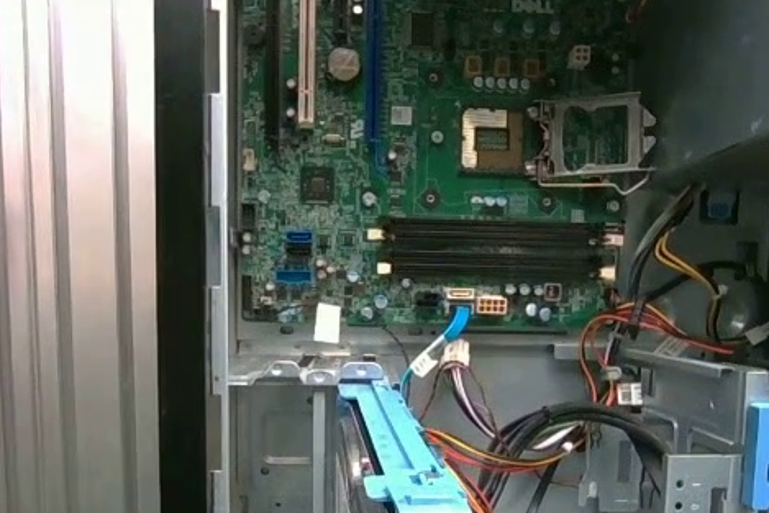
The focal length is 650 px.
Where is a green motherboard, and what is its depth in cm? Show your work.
Position in the image: (441, 122)
Edge pixels: (240, 136), (637, 144)
Apparent span = √((637 - 240)² + (144 - 136)²) = 397 px
Real span ≈ 24.9 cm
Distance = focal length × real span / apparent span = 650 × 24.9 / 397 = 40.8 cm
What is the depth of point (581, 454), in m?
0.450
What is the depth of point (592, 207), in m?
0.425
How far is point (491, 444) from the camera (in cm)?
40.3
